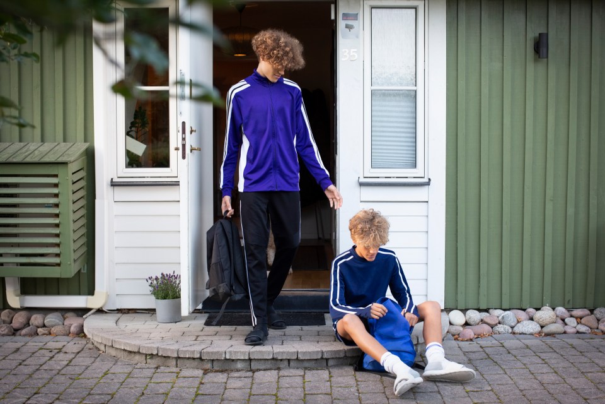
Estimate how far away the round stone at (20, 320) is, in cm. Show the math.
Opposite edges: (11, 320), (29, 320)
Physical size ≈ 12.0 cm
Size in the image = 29 − 11 = 18 px
Focal length ≈ 700 px
Depth = focal length × physical size ÷ size in the image = 700 × 12.0 ÷ 18 = 466.7 cm
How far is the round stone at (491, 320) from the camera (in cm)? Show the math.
Opposite edges: (482, 318), (498, 322)
Physical size ≈ 11.2 cm
Size in the image = √((498 − 482)² + (322 − 318)²) = 16 px
Depth = focal length × physical size ÷ size in the image = 700 × 11.2 ÷ 16 = 490.0 cm
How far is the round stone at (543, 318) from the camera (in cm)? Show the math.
Opposite edges: (532, 318), (556, 318)
Physical size ≈ 15.8 cm
Size in the image = 556 − 532 = 24 px
Depth = focal length × physical size ÷ size in the image = 700 × 15.8 ÷ 24 = 460.8 cm
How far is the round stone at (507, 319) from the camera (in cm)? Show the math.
Opposite edges: (499, 319), (517, 319)
Physical size ≈ 12.2 cm
Size in the image = 517 − 499 = 18 px
Depth = focal length × physical size ÷ size in the image = 700 × 12.2 ÷ 18 = 474.4 cm
